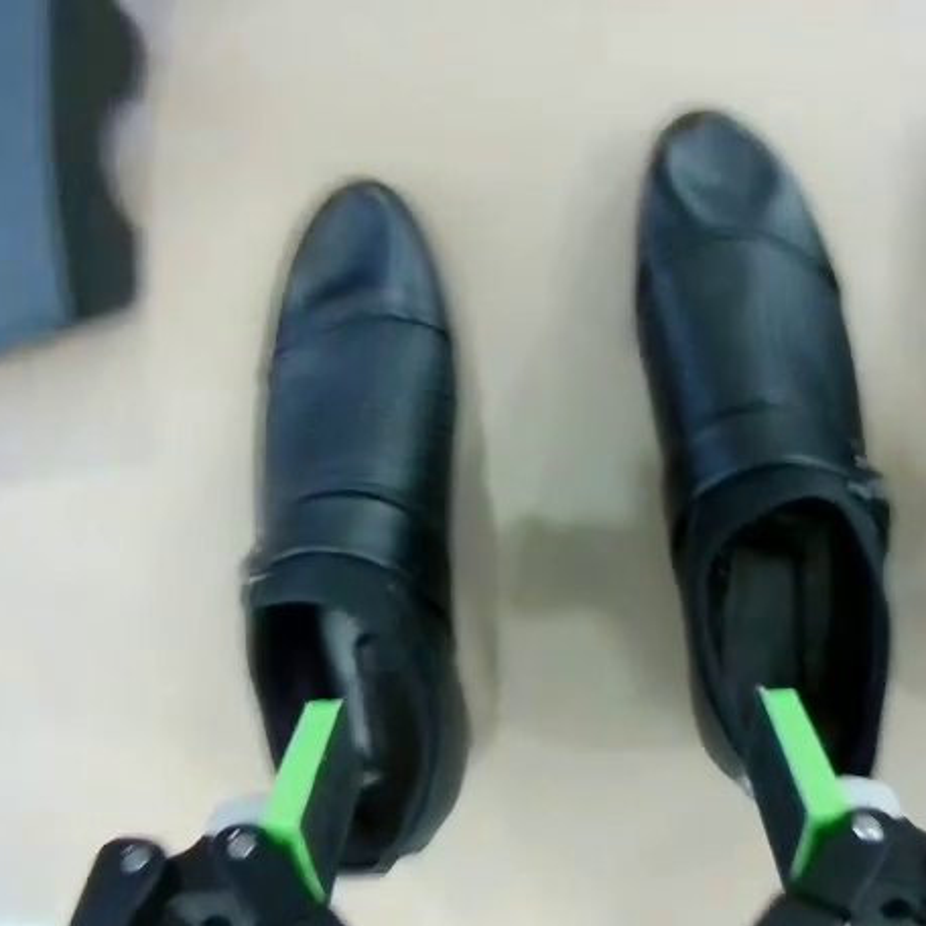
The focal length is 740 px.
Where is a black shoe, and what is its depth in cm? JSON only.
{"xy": [350, 579], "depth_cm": 22.7}
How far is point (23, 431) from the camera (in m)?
0.334
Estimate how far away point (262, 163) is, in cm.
31.0
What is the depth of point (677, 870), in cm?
32.9
